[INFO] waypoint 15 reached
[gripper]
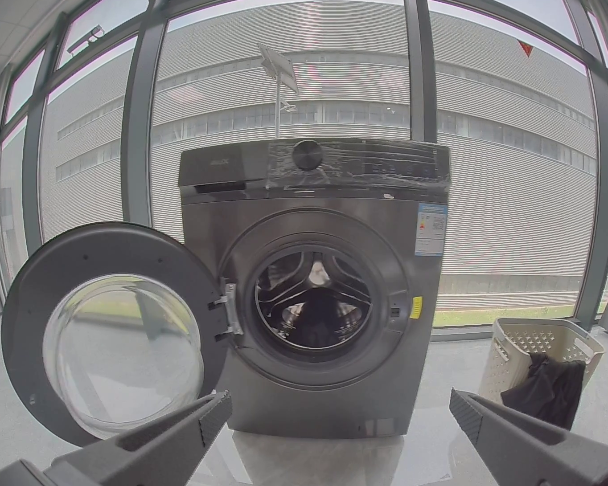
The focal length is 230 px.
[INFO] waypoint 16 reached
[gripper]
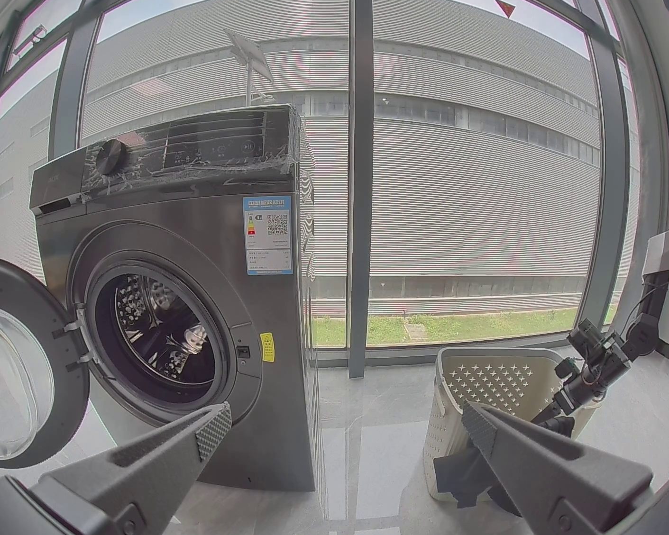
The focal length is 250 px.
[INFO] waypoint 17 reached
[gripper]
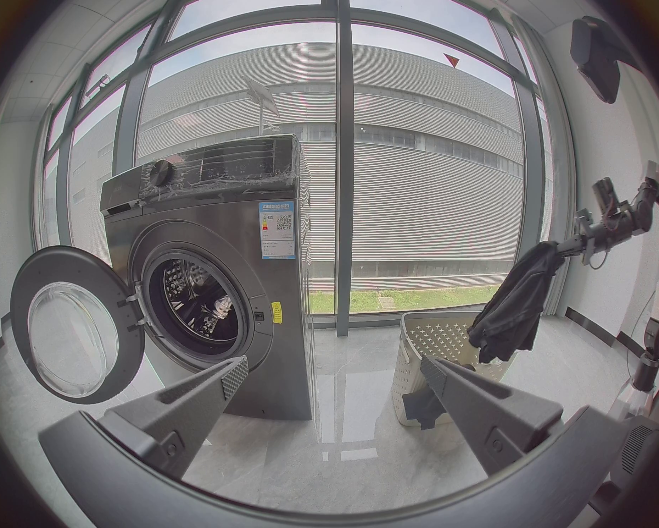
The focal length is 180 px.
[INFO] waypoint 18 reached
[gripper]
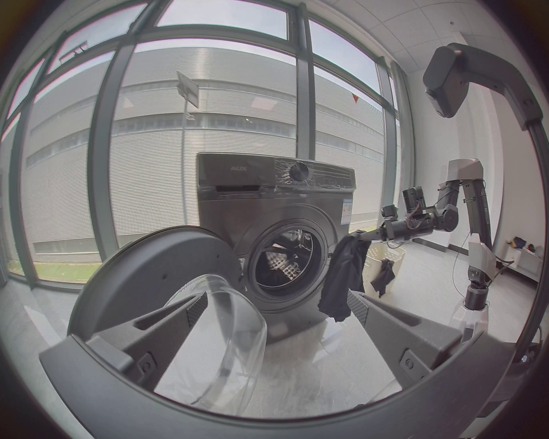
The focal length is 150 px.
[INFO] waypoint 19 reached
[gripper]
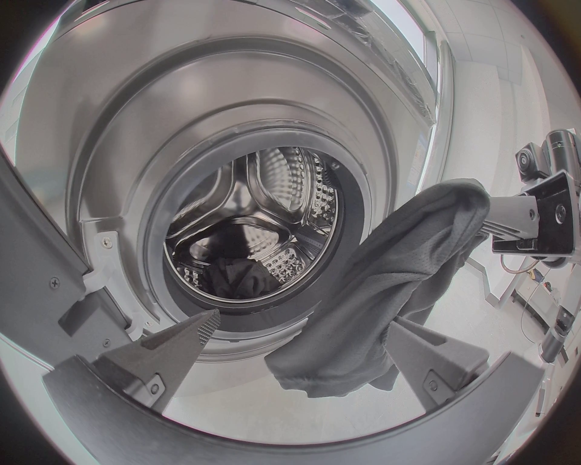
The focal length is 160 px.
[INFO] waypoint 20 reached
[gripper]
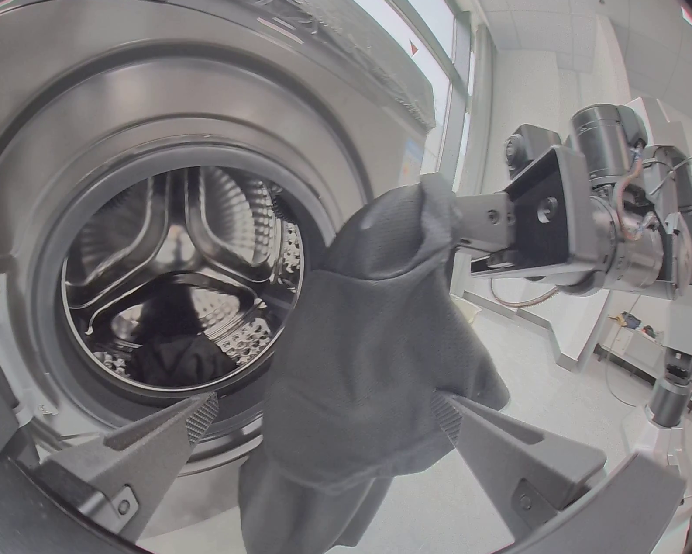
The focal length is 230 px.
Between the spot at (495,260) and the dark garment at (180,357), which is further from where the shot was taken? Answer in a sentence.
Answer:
The dark garment at (180,357) is the more distant one.
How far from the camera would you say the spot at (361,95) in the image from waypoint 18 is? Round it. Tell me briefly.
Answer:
Maybe 131 centimeters.
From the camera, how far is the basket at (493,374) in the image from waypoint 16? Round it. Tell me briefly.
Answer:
About 59 centimeters from the camera.
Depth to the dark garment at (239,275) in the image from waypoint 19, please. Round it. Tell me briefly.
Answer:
Approximately 39 centimeters.
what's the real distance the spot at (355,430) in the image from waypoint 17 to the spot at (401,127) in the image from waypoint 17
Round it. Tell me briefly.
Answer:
~142 centimeters
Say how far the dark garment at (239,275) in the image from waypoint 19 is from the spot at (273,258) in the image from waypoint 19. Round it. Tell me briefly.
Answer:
20 centimeters or so.
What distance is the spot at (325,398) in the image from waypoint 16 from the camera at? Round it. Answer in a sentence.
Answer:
I'd say 89 centimeters.
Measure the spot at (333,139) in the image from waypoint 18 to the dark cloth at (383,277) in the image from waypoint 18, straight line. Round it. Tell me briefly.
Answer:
Looks like 122 centimeters.
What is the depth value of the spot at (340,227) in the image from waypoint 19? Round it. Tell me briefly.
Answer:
About 30 centimeters from the camera.
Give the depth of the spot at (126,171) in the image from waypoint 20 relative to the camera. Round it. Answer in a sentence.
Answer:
The spot at (126,171) in the image from waypoint 20 sits about 10 centimeters away.
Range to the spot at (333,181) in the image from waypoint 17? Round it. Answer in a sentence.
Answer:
It's 92 centimeters away.
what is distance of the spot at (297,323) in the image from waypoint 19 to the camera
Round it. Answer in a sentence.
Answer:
It's 29 centimeters away.
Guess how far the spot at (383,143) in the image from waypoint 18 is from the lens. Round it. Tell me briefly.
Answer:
163 centimeters, roughly.
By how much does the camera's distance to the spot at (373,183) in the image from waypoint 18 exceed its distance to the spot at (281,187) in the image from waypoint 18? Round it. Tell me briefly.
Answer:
126 centimeters more distance.
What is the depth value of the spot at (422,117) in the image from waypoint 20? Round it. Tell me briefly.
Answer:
Estimated at 29 centimeters.
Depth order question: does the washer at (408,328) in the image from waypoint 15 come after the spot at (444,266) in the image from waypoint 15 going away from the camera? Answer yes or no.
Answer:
No.
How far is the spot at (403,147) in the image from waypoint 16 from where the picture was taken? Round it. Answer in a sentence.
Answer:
It's roughly 93 centimeters from the lens.
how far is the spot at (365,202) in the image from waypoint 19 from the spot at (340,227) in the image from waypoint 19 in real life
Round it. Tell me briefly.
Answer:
About 9 centimeters.
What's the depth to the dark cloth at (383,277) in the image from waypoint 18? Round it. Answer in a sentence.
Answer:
I'd say 73 centimeters.
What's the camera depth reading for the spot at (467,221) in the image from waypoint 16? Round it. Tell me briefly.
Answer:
101 centimeters or so.
